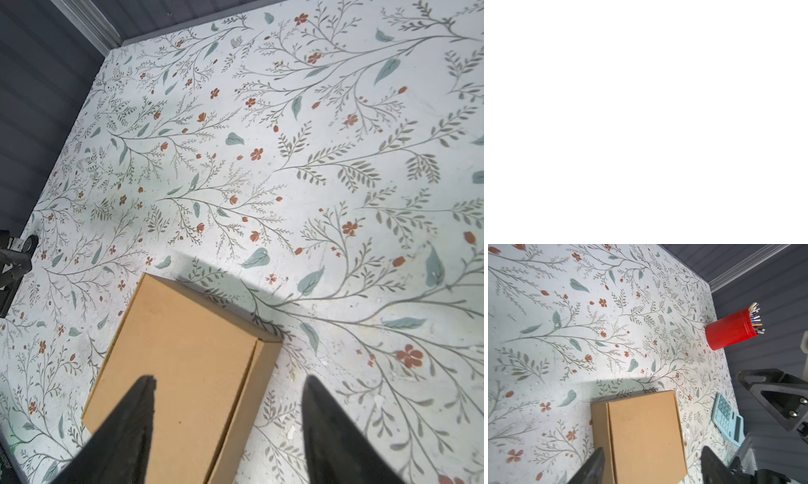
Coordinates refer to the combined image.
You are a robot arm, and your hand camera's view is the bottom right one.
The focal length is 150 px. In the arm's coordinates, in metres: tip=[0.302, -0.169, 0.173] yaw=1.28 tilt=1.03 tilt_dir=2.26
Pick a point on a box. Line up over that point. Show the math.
Box: pixel (644, 439)
Spot straight below the gripper: (573, 440)
Gap right in the picture ≈ 0.086 m
Gap up in the picture ≈ -0.001 m
Picture right, in the arm's axes = (cos(yaw), sin(yaw)) = (cos(1.28), sin(1.28)) = (0.287, 0.958)
Picture up, in the arm's axes = (-sin(yaw), cos(yaw)) = (-0.958, 0.287)
Move = gap right × picture right + gap up × picture up = 0.086 × (0.287, 0.958) + (-0.001) × (-0.958, 0.287) = (0.026, 0.082) m
New position = tip + move = (0.302, -0.169) + (0.026, 0.082) = (0.328, -0.087) m
Length of the move = √(0.026² + 0.082²) = 0.086 m
Lined up to begin with (within 0.02 m)? 0.086 ≥ 0.02, so no
